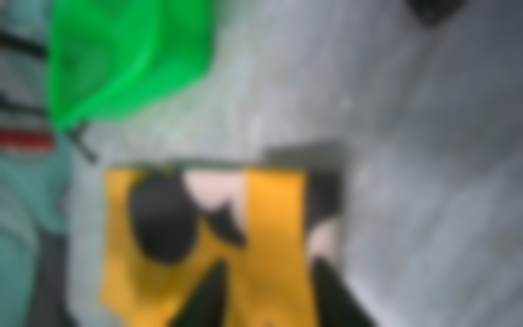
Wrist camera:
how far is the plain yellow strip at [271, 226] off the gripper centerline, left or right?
0.6 centimetres right
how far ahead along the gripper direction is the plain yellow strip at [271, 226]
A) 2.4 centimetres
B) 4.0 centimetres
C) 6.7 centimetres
C
